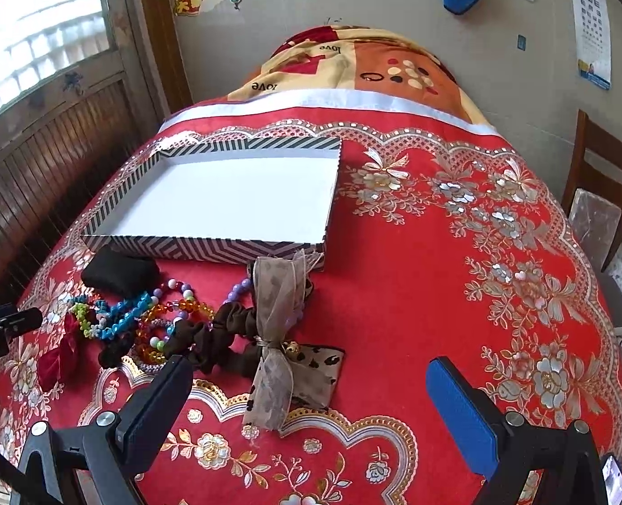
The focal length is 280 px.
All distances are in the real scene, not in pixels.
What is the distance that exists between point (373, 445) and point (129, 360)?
21.4 cm

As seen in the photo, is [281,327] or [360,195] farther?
[360,195]

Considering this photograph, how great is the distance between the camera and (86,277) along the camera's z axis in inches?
9.45

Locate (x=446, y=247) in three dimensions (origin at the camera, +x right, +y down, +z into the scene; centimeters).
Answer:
(14.3, -0.8, 27.0)

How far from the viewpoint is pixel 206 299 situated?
0.239m

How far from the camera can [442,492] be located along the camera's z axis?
0.384 ft

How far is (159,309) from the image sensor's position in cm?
21.4

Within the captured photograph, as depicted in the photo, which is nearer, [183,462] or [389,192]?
[183,462]

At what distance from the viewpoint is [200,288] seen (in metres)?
0.249

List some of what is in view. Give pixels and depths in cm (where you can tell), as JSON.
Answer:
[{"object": "wooden chair", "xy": [605, 193]}, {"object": "folded patterned blanket", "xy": [370, 63], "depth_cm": 53.0}, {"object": "brown scrunchie", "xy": [213, 339], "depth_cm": 17.9}, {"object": "red floral tablecloth", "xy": [461, 276], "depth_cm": 24.2}, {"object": "sheer leopard bow", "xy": [275, 334], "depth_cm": 17.4}]

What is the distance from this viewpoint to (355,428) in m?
0.158

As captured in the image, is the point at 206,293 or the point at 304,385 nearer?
the point at 304,385

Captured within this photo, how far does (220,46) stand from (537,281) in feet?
3.060

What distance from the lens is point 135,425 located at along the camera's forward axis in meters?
0.057

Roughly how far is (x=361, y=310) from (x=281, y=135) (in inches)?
12.75

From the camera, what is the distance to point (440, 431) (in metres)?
0.149

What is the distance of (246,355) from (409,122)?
16.83 inches

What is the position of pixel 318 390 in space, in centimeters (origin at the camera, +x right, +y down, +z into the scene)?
(0.5, 9.2, 17.1)
